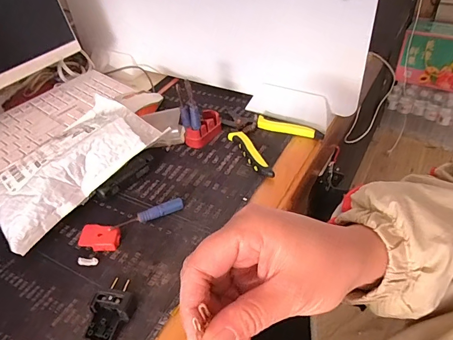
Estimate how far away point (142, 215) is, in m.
0.403
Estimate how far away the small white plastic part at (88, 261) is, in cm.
37.3
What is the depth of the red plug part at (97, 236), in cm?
39.2
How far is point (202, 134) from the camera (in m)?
0.507
